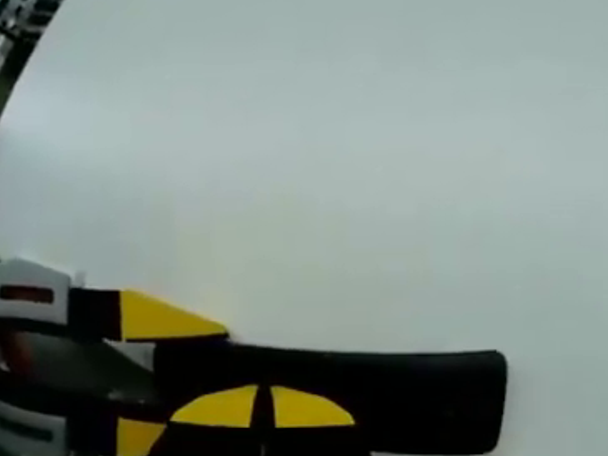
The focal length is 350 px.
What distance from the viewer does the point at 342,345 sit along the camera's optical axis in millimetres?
138

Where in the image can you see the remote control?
[340,396]

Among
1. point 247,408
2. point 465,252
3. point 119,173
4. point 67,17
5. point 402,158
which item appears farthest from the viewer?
point 67,17

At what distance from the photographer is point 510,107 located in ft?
0.426

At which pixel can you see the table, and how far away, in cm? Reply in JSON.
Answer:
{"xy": [390, 89], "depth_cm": 15.7}

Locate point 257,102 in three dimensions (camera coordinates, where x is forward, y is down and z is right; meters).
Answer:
(0.190, -0.072, -0.025)

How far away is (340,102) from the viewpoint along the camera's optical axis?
16.7cm

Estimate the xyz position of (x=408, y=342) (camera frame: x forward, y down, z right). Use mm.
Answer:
(127, 44, 41)

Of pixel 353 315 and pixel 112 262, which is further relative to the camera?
pixel 112 262

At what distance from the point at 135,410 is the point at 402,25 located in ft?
0.731

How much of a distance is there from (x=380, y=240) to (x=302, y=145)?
0.062 metres

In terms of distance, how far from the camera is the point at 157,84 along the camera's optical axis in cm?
24.1

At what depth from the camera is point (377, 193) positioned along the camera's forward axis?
0.483ft

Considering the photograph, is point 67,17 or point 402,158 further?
point 67,17

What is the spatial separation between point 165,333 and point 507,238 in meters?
0.138

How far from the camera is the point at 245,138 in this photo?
0.187m

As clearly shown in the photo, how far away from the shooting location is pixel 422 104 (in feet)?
0.487

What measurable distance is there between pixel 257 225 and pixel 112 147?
0.161 metres

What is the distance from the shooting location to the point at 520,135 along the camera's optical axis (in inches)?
4.94
